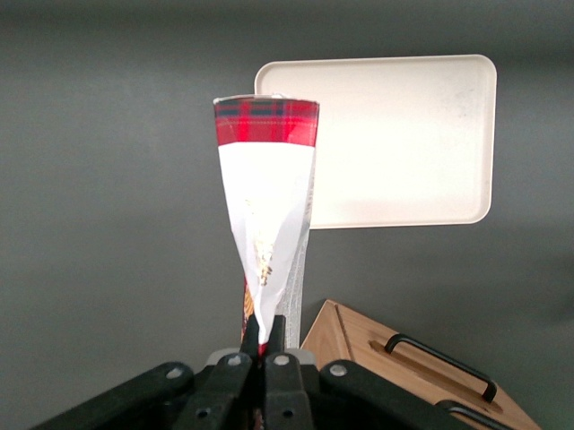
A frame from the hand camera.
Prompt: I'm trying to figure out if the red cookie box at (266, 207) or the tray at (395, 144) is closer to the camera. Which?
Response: the red cookie box

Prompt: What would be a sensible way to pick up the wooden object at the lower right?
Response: Take hold of it by its black handles and lift it steadily.

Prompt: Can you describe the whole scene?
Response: A dark gripper at the bottom of the view holds a package with a red plaid band and a white side. Behind it, a cream rectangular tray with rounded corners rests on a plain grey surface. A wooden object with black handles is at the lower right.

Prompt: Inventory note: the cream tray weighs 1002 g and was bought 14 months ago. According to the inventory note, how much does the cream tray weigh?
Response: The cream tray weighs 1002 g.

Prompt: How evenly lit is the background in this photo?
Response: It is fairly dim and soft, with the grey background getting darker along the top edge.

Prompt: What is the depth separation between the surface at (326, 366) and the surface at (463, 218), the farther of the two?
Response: 18.3 inches

